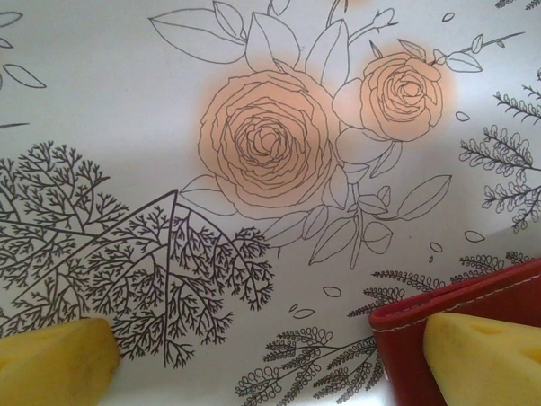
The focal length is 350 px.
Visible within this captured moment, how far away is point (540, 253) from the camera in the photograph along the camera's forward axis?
0.362 feet

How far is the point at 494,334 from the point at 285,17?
9.4 centimetres

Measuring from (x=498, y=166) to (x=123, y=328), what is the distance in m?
0.12

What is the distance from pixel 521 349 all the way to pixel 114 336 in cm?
9.5

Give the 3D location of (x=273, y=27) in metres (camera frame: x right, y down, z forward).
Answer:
(0.001, -0.049, 0.096)

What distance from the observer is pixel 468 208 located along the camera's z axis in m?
0.11

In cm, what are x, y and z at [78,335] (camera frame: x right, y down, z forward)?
(-4.3, 3.0, 7.8)

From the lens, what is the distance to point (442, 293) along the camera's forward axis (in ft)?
0.33

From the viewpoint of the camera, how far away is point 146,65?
0.09 metres

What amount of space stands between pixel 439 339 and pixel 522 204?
0.171 feet

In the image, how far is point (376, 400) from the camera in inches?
4.10

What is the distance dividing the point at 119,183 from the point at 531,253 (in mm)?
126

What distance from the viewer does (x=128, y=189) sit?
92 mm

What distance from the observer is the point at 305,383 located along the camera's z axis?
0.331ft

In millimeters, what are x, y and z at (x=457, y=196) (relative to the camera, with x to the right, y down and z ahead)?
(57, -2, 106)

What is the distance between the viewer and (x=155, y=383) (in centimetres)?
9.5

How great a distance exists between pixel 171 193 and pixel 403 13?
8.5cm

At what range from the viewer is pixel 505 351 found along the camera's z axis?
6.8 cm
